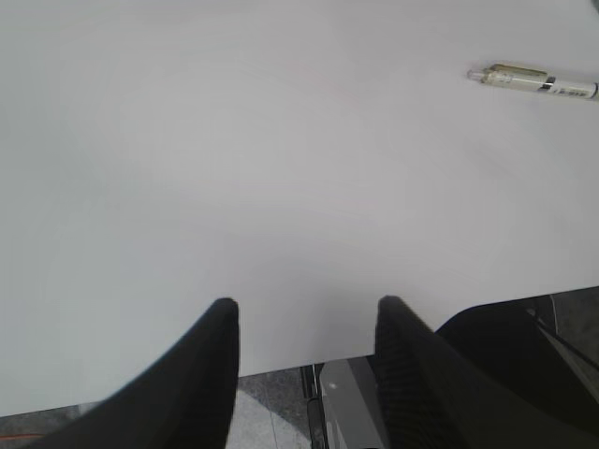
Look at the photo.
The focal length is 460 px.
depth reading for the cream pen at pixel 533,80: 13 inches
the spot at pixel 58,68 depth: 13 inches
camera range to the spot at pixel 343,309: 14 inches
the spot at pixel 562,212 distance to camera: 14 inches
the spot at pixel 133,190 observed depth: 13 inches
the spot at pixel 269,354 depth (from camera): 14 inches
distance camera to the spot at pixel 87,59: 13 inches
